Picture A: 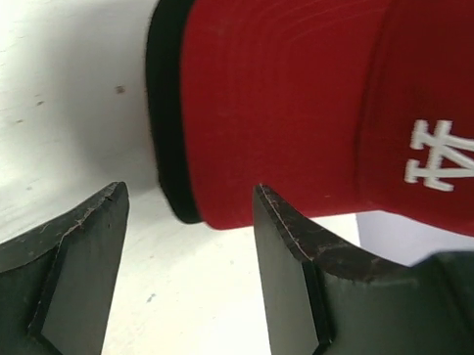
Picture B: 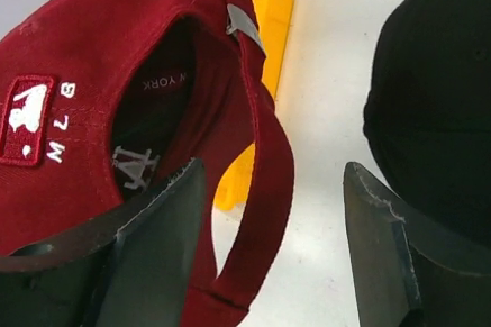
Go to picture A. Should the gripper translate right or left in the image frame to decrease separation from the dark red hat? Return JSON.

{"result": "right"}

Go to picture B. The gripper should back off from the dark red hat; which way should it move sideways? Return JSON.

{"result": "right"}

